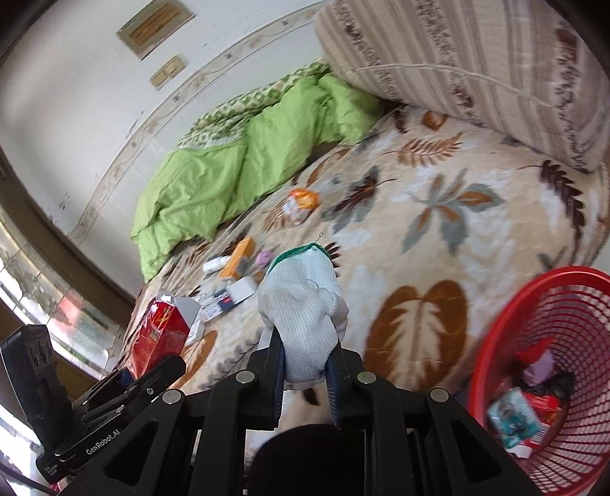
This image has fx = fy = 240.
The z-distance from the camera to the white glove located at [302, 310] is 105 millimetres.
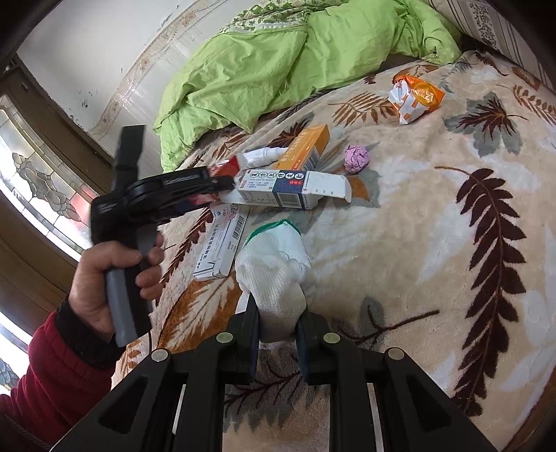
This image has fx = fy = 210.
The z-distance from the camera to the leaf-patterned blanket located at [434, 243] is 122 millimetres.
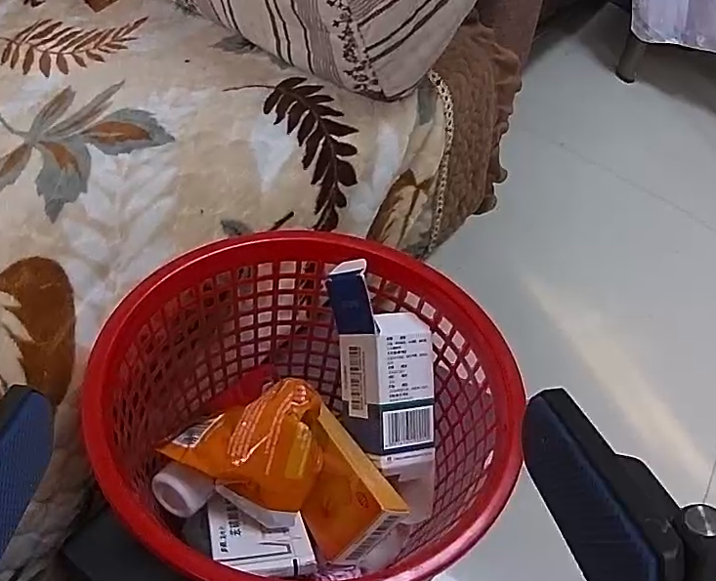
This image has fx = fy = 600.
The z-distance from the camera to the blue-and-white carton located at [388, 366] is 326 millimetres.
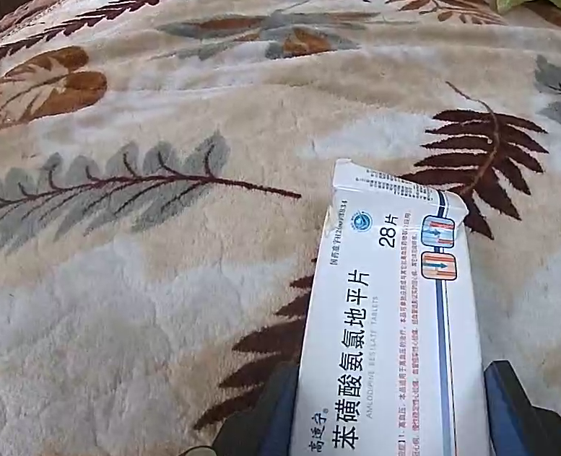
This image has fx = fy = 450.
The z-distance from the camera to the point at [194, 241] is 163 millimetres.
